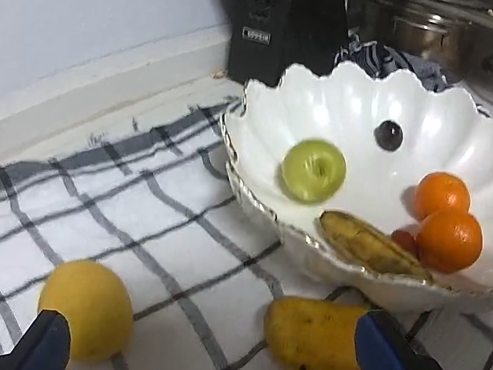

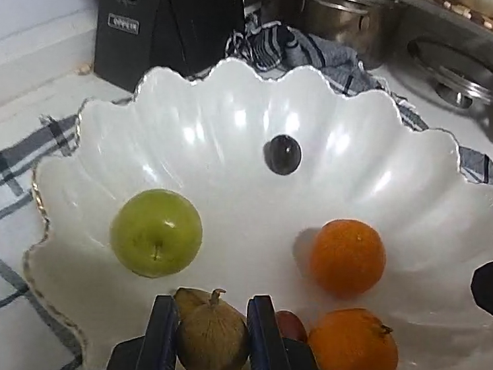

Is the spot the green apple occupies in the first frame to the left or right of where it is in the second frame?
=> Right.
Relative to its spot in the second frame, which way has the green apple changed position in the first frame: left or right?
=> Right.
